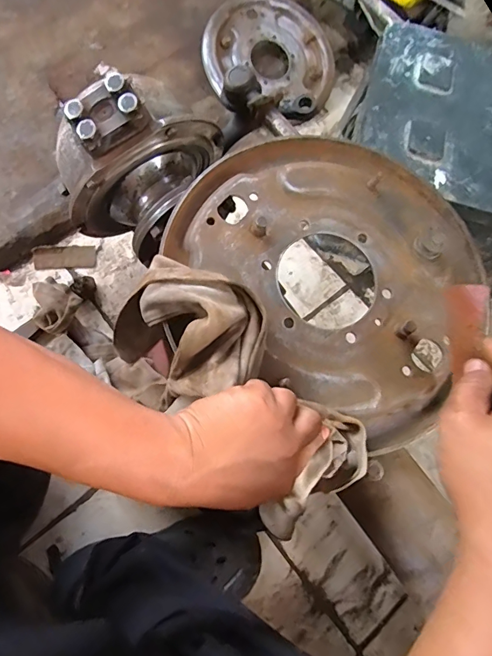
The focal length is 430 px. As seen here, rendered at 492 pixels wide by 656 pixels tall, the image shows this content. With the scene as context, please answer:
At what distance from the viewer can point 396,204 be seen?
431 mm

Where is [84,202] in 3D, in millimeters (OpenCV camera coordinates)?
(-175, -135, 435)

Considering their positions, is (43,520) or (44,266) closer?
(43,520)

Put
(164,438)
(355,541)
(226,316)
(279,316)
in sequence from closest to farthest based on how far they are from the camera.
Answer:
(164,438) → (226,316) → (279,316) → (355,541)

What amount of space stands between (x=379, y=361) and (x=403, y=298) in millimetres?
66

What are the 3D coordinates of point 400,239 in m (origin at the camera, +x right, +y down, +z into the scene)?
(0.142, -0.085, 0.425)

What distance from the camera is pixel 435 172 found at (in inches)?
26.18

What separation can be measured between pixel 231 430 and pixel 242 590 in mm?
424

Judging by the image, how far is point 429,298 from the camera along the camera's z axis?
0.418 metres

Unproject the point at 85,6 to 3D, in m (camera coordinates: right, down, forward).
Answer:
(-0.364, -0.725, 0.899)

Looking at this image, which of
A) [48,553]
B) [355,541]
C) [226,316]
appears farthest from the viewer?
[355,541]

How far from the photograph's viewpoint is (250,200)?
41.1 centimetres

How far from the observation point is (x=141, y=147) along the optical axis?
1.331 feet

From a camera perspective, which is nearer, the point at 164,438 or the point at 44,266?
the point at 164,438

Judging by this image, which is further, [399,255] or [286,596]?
[286,596]

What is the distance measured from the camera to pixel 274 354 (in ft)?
1.230

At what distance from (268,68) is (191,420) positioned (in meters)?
0.894

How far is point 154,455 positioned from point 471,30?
38.94 inches

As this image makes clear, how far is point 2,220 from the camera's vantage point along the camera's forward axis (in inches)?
28.26

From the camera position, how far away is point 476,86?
734 millimetres

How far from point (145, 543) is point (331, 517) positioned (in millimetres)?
330

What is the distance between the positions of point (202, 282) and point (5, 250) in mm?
531

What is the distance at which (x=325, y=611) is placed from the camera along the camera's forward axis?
64.7cm
